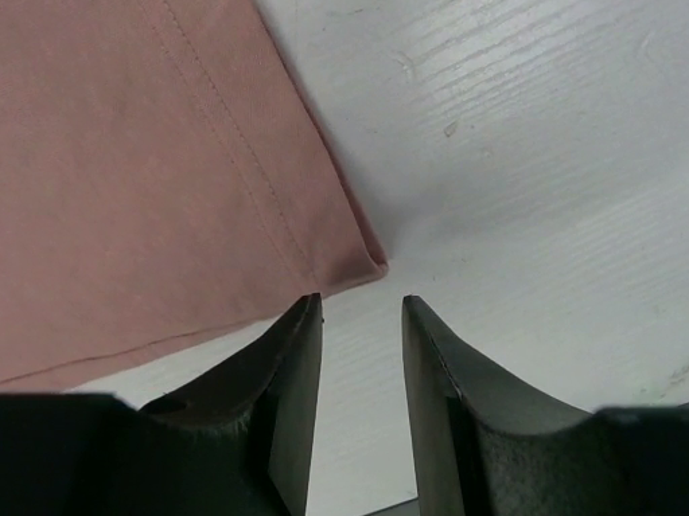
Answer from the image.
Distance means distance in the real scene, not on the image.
how far pixel (45, 221) from pixel (572, 51)
Tell me briefly. Answer: Looks like 0.161 m.
Determine whether pixel (572, 51) is located at a distance greater than 0.06 m from the camera. Write 1 for yes and 0 for no. Answer: 1
Is pixel (419, 243) more in the foreground than pixel (329, 105)? Write 1 for yes and 0 for no. Answer: 0
